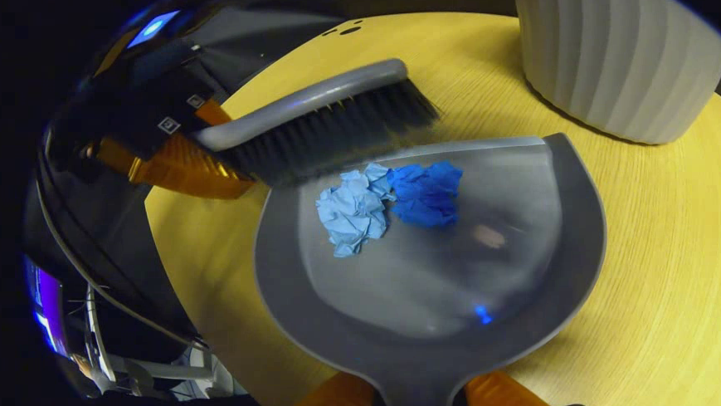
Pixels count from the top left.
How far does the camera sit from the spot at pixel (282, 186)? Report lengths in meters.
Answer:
0.190
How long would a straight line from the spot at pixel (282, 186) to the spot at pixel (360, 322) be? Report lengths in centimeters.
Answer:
11.9
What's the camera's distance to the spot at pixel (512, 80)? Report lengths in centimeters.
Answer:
23.2
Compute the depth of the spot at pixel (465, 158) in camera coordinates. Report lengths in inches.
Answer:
6.6
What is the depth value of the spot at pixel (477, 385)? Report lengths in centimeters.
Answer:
7.7
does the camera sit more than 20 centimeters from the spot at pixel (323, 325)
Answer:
no
